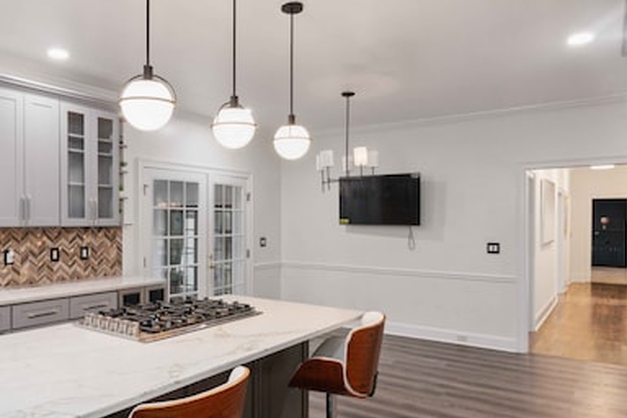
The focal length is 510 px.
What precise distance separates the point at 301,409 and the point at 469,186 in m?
3.73

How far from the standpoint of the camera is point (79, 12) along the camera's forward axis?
2.88 meters

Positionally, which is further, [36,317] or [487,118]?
[487,118]

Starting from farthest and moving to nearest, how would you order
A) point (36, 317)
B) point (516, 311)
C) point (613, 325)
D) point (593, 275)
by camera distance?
point (593, 275) > point (613, 325) > point (516, 311) > point (36, 317)

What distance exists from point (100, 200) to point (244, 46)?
1.92 meters

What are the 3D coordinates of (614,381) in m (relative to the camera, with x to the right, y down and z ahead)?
(2.63, 1.55, 4.90)

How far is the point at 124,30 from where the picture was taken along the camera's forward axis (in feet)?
10.4

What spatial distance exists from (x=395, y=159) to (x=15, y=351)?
5.19 m

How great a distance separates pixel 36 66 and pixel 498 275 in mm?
5016

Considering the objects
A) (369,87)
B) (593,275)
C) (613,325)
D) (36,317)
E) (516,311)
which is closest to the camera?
(36,317)

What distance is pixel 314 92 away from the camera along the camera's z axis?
4905 millimetres

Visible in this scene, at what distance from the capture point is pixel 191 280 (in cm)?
553

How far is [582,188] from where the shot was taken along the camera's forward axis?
12.9m

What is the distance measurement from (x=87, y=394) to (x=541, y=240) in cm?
756

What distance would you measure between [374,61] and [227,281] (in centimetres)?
328

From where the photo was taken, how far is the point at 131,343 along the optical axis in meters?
2.10

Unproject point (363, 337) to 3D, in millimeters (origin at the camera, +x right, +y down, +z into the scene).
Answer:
(222, 609, 2429)

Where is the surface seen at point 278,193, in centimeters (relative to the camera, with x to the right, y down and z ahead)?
(-53, -21, 724)

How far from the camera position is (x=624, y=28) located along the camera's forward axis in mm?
3469

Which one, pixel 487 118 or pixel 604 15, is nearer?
pixel 604 15

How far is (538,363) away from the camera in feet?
17.7

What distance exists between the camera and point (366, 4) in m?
3.02

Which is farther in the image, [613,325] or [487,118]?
[613,325]
